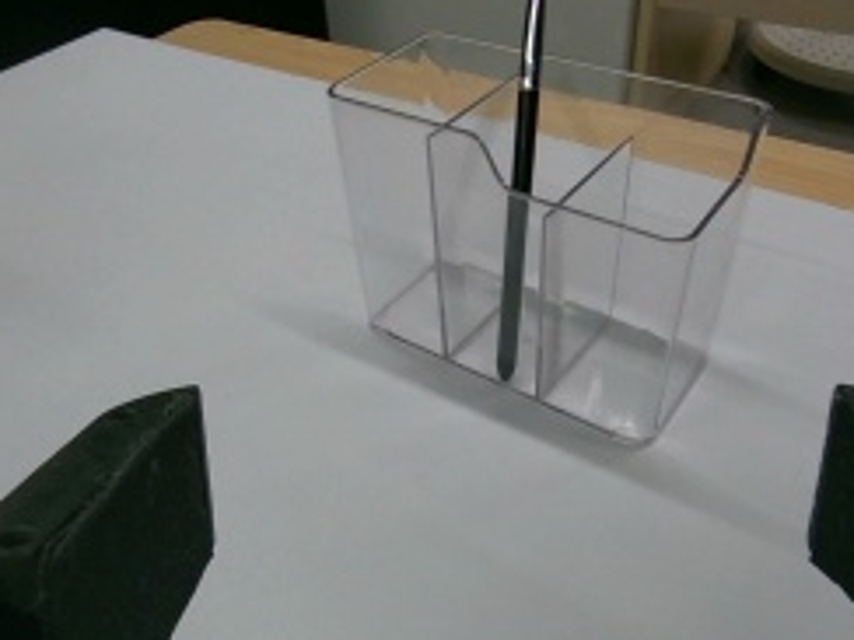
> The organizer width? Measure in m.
0.130
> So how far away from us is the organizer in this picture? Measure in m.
0.249
